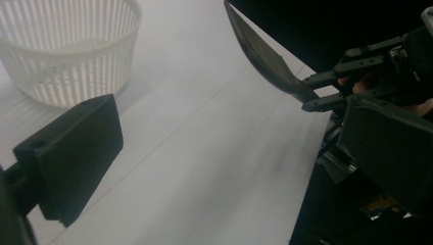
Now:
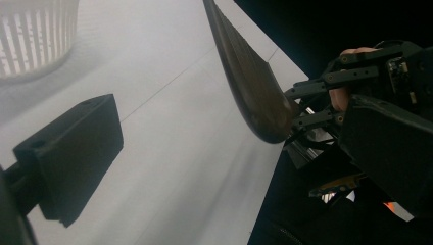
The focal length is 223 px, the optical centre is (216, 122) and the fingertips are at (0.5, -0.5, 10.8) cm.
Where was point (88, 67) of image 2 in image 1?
[139, 95]
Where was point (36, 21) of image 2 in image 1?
[102, 63]
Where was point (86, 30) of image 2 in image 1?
[138, 64]
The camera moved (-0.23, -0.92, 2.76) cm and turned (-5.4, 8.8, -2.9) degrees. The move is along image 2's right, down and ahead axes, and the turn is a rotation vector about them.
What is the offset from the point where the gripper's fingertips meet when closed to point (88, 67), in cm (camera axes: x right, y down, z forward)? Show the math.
Same point in image 1: (139, 95)
Lens distortion: small
Corrected for the turn = (139, 95) rotated by (5.4, -8.8, 2.9) degrees = (99, 66)
Disparity in x = 99 − 88 = 11 px
Pixels from centre = 99 − 216 = -117 px
Depth = (focal length × move right − pixels from centre × move ahead) ÷ disparity = (223 × (-0.23) − (-117) × 2.76) ÷ 11 = (-51.29 − (-322.92)) ÷ 11 = 271.63 ÷ 11 = 24.7 cm
Right of the camera ≈ -14.4 cm
Down from the camera ≈ -6.2 cm
From the fingertips = (right, down, depth) − fingertips = (-14.4, -6.2, 24.7) − (0.5, -0.5, 10.8) = (-14.9, -5.7, 13.9) cm
Would the fingertips close on that exact spot? no
